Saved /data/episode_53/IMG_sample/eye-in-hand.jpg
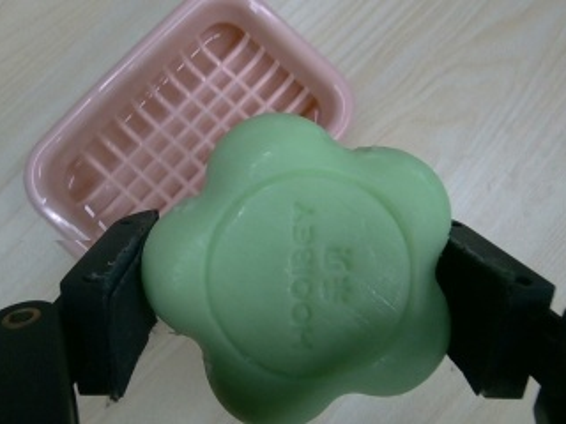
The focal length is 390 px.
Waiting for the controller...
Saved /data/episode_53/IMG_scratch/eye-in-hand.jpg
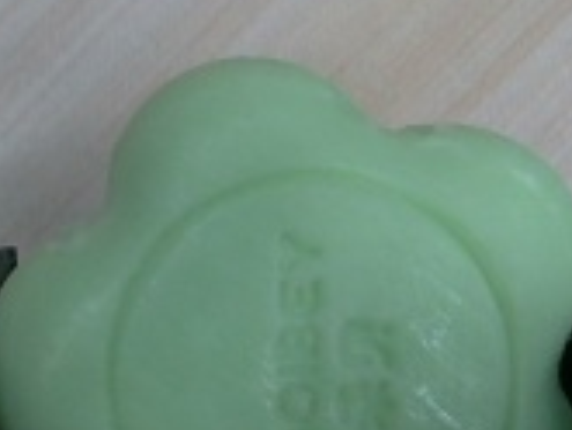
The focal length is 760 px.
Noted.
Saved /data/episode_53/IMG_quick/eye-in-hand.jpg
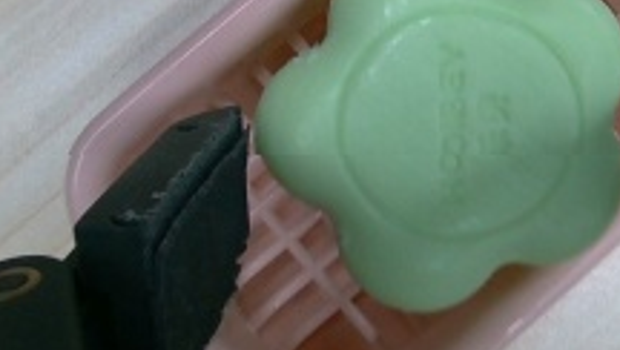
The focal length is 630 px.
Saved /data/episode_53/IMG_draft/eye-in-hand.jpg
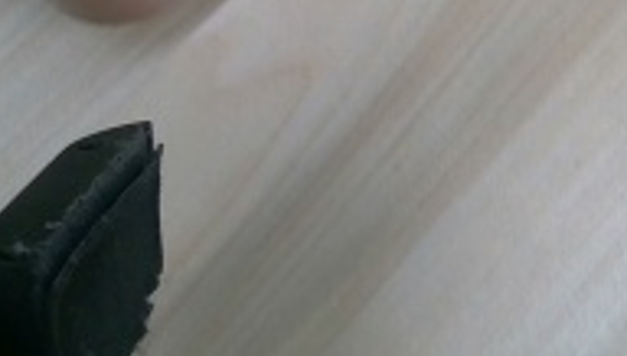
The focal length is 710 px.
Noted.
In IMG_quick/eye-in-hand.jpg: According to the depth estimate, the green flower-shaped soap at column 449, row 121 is 3.8 inches from the camera.
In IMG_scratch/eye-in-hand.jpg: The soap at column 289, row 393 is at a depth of 2.8 inches.
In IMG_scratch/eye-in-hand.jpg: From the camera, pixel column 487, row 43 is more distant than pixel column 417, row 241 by 2.7 inches.
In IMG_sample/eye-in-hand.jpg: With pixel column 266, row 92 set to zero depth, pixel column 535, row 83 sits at 1.5 inches.
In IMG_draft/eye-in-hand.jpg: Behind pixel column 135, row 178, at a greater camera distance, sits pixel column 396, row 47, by 3.5 inches.
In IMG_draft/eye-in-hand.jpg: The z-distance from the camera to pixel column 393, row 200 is 6.7 inches.
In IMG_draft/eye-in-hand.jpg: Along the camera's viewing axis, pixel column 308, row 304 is 6.6 inches out.
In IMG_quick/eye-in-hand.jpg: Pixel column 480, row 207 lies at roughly 3.9 inches from the camera.
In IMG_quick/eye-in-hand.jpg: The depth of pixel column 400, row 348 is 5.2 inches.
